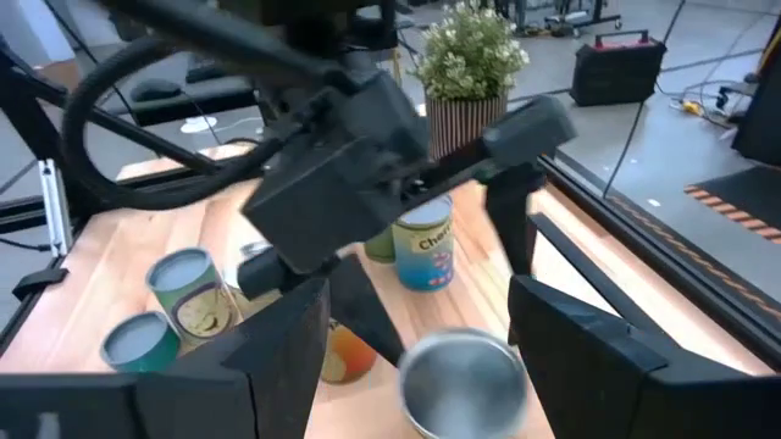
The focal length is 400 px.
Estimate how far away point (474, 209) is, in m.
0.567
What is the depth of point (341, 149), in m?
0.141
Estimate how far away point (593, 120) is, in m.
2.616
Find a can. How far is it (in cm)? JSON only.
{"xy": [424, 224], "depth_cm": 39.2}
